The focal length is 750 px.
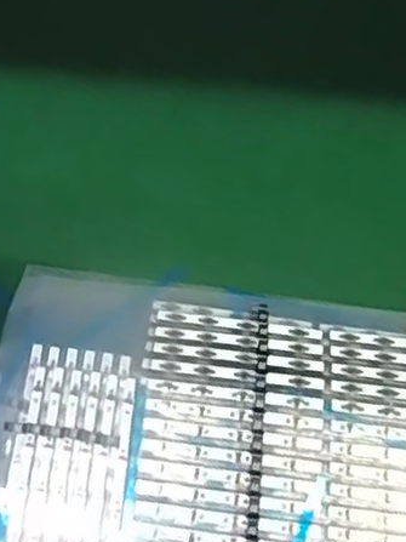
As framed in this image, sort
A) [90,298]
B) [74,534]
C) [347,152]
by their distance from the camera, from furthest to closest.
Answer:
1. [347,152]
2. [90,298]
3. [74,534]

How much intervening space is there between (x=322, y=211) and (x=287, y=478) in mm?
120

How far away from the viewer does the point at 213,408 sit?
10.61 inches

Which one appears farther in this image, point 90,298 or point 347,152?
point 347,152

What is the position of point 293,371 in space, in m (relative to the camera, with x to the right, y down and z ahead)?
(0.031, 0.034, 0.274)

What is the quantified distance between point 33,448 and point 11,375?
27 millimetres

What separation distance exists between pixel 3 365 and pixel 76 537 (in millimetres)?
63

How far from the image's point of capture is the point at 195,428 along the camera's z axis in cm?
26.9

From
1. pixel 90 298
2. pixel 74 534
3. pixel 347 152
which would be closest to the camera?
pixel 74 534

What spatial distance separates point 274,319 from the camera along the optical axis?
0.937 feet

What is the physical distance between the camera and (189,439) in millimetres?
268

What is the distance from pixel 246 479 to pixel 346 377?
4.9 centimetres

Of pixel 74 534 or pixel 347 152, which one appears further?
pixel 347 152

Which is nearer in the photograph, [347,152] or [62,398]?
[62,398]

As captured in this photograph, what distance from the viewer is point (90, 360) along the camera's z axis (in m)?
0.27

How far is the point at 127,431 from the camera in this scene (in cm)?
26.7

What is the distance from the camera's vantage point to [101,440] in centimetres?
26.6

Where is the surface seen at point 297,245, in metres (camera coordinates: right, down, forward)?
(0.041, -0.012, 0.336)

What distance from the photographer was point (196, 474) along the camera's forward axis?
10.49 inches

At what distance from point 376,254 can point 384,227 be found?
1.2cm

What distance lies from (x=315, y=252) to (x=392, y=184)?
0.04 metres

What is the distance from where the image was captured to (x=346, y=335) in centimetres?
28.4

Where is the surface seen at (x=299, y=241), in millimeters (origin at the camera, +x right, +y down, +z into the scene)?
(42, -14, 337)
